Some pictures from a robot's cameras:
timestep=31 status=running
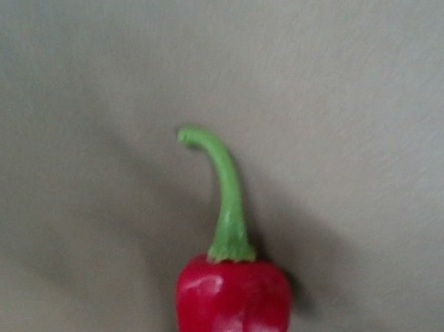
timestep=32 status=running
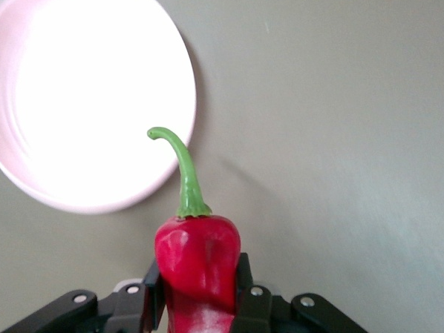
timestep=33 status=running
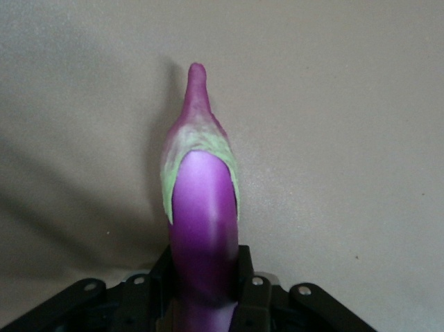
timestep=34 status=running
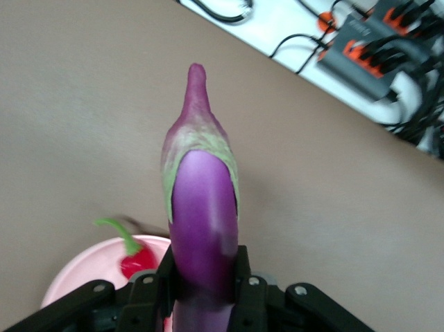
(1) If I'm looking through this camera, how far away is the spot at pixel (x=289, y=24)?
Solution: 33.7 centimetres from the camera.
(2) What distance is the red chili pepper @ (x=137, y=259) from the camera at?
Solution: Depth: 28.1 centimetres.
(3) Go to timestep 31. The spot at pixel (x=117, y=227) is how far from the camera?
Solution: Maybe 17.7 centimetres.
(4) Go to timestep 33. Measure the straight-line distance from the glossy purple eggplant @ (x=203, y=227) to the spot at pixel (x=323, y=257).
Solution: 11.6 centimetres or so.
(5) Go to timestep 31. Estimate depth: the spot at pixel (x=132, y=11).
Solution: Somewhere near 16.2 centimetres.
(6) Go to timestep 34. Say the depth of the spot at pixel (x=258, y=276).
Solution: The camera is 12.3 centimetres from the spot at pixel (x=258, y=276).
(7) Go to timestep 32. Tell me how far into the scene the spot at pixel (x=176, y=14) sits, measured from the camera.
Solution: It's roughly 25.0 centimetres from the lens.
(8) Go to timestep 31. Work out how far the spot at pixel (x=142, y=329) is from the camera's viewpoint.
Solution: Around 18.3 centimetres.
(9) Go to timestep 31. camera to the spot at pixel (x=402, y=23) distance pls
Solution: I'd estimate 15.1 centimetres.
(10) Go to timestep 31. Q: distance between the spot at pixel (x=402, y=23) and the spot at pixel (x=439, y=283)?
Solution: 9.5 centimetres
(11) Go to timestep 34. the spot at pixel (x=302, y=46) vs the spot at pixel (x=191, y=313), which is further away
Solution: The spot at pixel (x=302, y=46) is deeper.
